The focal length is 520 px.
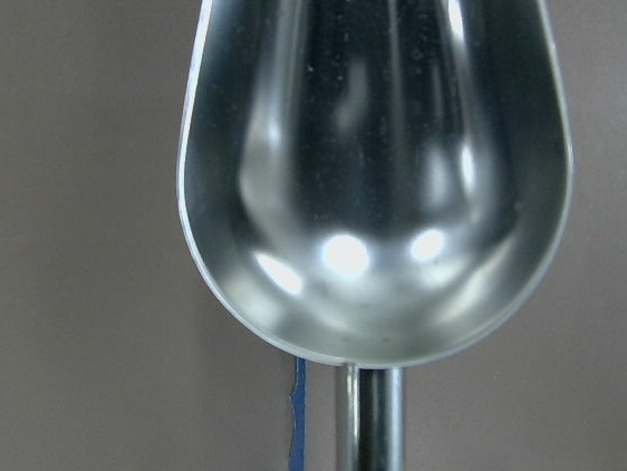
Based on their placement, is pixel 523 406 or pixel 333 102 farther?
pixel 523 406

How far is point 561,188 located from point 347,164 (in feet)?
0.188

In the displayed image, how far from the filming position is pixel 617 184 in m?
0.296

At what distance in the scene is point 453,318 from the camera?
12.9 centimetres

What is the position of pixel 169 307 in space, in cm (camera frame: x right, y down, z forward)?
(-8.5, 4.2, 30.4)

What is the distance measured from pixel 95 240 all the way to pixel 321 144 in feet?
0.655

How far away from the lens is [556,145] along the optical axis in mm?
138

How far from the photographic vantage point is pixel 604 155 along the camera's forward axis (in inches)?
11.52

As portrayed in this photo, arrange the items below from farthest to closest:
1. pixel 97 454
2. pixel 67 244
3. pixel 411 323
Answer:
pixel 97 454 → pixel 67 244 → pixel 411 323

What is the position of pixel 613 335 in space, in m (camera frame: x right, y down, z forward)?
(0.185, 0.062, 0.313)

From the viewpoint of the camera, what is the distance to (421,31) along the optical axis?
0.142 metres

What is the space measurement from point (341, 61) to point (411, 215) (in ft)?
0.156

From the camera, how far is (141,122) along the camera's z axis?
11.19 inches

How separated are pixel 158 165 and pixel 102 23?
79 mm

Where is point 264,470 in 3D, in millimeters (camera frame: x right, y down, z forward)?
(-30, 148, 324)

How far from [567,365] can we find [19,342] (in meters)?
0.330

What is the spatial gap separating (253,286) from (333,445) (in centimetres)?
22.2

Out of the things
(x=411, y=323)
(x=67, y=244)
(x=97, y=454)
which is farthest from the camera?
(x=97, y=454)

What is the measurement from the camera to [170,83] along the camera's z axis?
0.281 meters

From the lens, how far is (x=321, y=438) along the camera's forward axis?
0.321 meters

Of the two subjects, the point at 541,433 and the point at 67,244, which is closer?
the point at 67,244

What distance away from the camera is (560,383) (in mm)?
318

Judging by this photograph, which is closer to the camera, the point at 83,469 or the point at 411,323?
the point at 411,323
